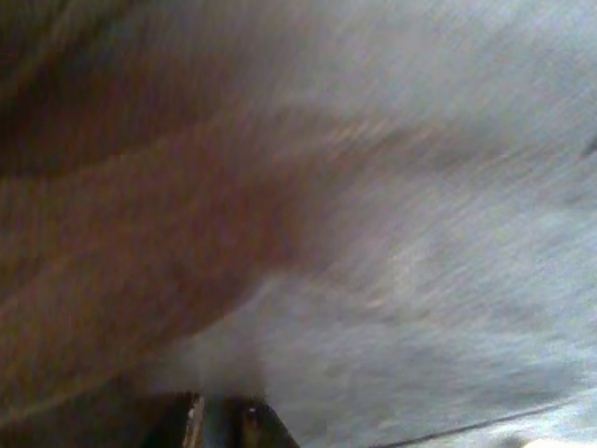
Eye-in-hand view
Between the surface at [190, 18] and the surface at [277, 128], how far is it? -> around 2.1cm
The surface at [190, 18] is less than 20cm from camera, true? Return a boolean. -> true
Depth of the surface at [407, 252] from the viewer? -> around 9.3cm
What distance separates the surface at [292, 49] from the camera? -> around 8.4cm
